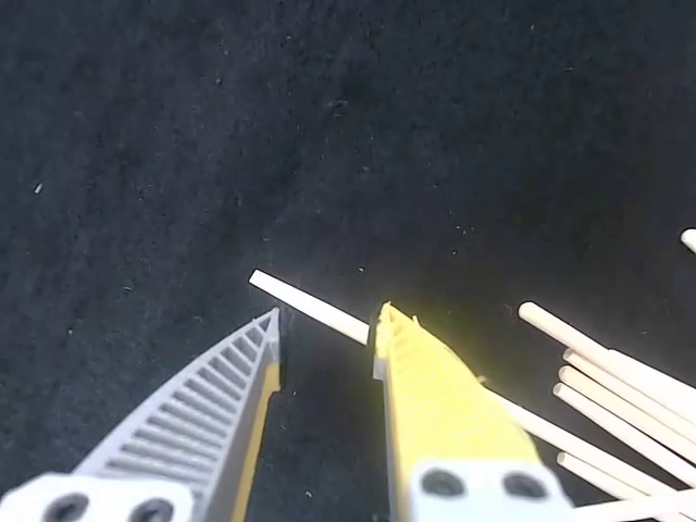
**How far is the single chopstick located at [303, 302] from where the picture was taken? (Unit: mm)**
About 152 mm from the camera.

**Determine the distance from the single chopstick located at [303, 302] to the surface at [322, 83]. (Unit: mm)**
Around 69 mm, point to point.

**Depth estimate for the surface at [168, 234], please. (Unit: mm)**
Approximately 152 mm.

**How far into the scene is the surface at [19, 346], counting from the camera? (Unit: mm)**
Approximately 151 mm.

**Looking at this photo, what's the depth of the surface at [459, 84]? (Unit: mm)**
Its depth is about 156 mm.

